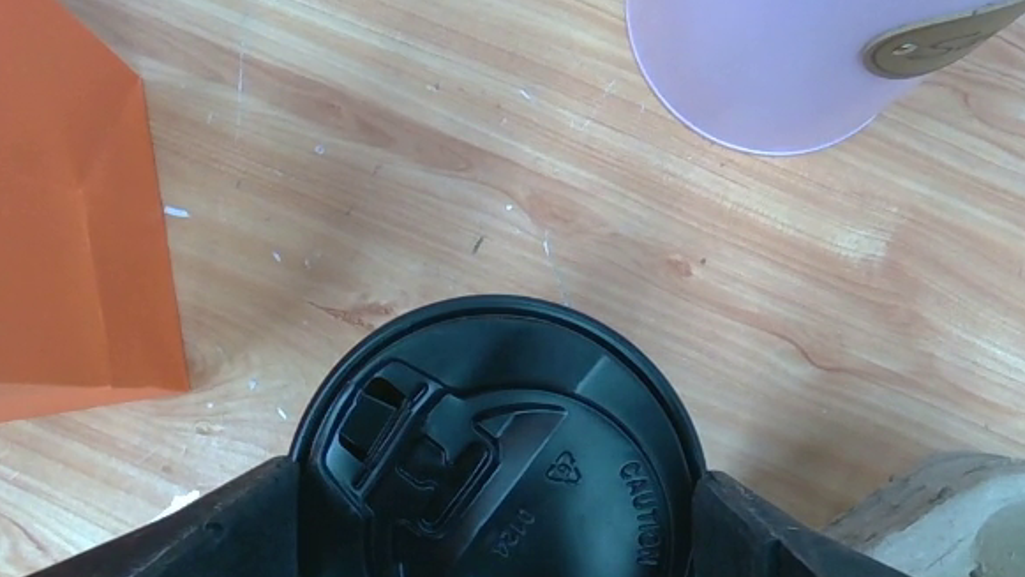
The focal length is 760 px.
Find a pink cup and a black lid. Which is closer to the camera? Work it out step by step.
Pink cup: pixel (750, 37), depth ≈ 20.4 cm
Black lid: pixel (494, 452), depth ≈ 13.7 cm
Depths: 13.7 < 20.4
Closer to the camera: black lid
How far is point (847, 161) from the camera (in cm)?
27.2
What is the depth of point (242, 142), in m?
0.264
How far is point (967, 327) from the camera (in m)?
0.272
